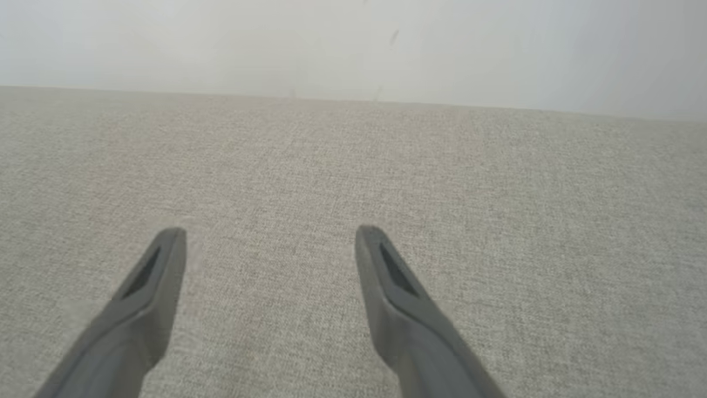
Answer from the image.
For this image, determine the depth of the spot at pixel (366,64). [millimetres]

Depth: 465 mm.

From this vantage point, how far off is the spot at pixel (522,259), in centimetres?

18.6 cm from the camera.

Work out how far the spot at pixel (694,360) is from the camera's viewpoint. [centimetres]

Close to 15.2 cm.

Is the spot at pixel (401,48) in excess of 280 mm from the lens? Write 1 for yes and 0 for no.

1

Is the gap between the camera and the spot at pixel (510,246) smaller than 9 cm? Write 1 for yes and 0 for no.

0

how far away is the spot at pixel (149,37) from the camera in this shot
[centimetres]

It's roughly 48.8 cm from the lens.

